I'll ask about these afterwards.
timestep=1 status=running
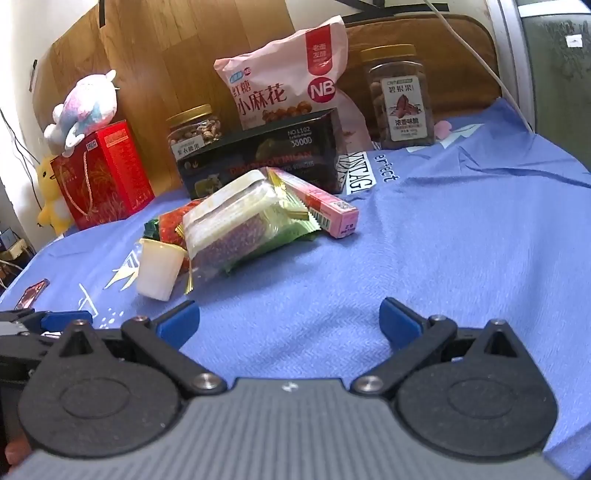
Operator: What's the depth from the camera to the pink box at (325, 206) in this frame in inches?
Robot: 9.1 in
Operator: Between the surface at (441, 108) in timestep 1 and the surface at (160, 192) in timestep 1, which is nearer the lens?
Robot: the surface at (441, 108) in timestep 1
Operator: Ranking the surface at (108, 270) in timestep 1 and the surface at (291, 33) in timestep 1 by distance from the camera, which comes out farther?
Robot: the surface at (291, 33) in timestep 1
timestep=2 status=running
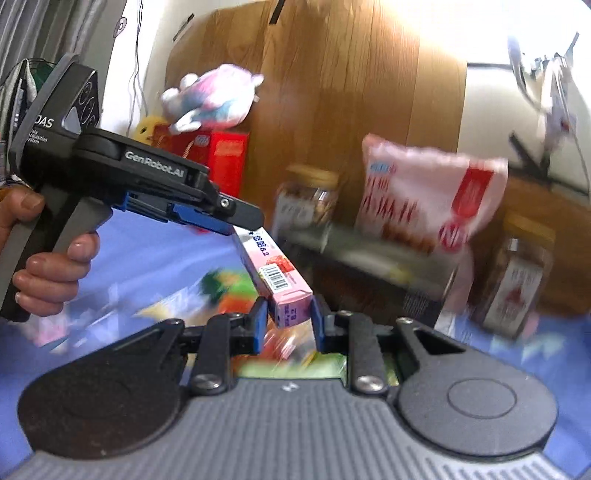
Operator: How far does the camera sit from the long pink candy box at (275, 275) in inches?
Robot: 5.7 in
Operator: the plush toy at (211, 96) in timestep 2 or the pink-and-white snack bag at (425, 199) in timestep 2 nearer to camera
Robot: the pink-and-white snack bag
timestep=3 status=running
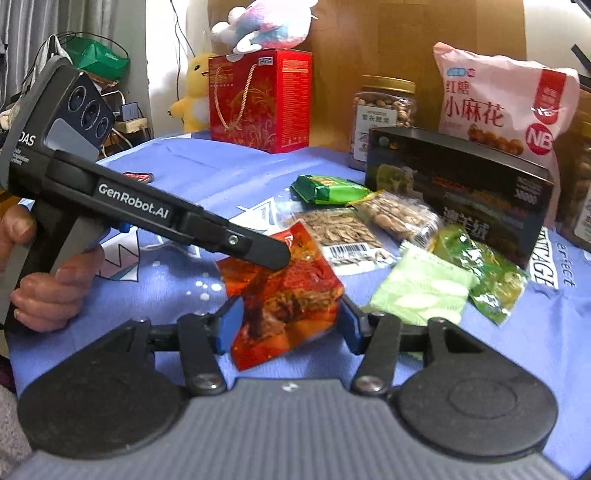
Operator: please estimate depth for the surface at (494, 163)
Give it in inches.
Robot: 7.2 in
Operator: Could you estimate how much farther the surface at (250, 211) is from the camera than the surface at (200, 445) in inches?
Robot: 9.2 in
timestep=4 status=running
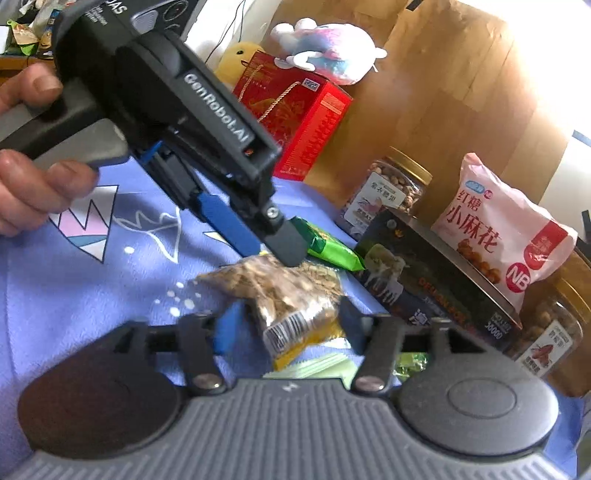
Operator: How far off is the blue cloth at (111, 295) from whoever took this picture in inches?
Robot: 4.9 in
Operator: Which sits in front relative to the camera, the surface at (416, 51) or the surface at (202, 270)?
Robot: the surface at (202, 270)
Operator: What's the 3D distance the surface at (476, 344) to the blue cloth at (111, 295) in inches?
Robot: 6.5 in
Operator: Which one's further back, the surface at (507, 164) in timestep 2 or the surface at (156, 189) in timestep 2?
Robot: the surface at (507, 164) in timestep 2
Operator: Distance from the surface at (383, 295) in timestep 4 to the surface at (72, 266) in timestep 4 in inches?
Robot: 11.0 in
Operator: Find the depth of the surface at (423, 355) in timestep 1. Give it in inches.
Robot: 2.6 in
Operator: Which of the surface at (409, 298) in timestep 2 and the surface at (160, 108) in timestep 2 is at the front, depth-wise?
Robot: the surface at (409, 298) in timestep 2
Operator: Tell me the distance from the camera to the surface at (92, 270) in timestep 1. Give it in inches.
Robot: 12.4 in
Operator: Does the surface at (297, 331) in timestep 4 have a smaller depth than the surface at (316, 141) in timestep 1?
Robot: yep
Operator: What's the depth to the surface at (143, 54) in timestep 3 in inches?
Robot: 25.3 in
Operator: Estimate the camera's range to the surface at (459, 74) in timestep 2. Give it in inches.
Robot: 13.0 in
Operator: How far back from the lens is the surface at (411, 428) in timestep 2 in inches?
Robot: 1.6 in
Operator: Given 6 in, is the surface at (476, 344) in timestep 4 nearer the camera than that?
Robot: yep
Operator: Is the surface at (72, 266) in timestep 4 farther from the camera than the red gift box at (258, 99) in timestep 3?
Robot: nope
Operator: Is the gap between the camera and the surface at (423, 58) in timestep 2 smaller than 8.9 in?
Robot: nope
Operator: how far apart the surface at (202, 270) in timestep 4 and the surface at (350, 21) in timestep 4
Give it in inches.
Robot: 24.5 in
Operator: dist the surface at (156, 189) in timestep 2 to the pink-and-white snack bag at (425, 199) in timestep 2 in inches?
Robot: 13.4 in
